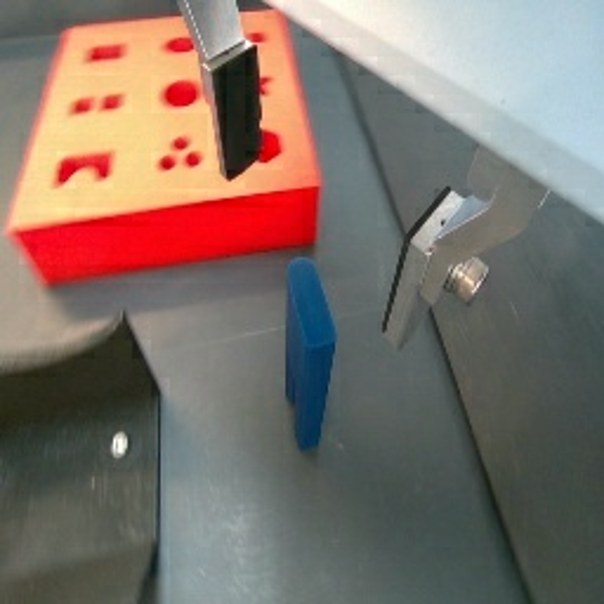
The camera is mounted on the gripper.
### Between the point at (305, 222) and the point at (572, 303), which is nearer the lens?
The point at (572, 303) is closer to the camera.

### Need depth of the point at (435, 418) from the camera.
I'd say 10.1 in.

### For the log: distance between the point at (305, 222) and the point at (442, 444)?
Estimated: 6.4 in.

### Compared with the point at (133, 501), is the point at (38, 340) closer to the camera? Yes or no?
No

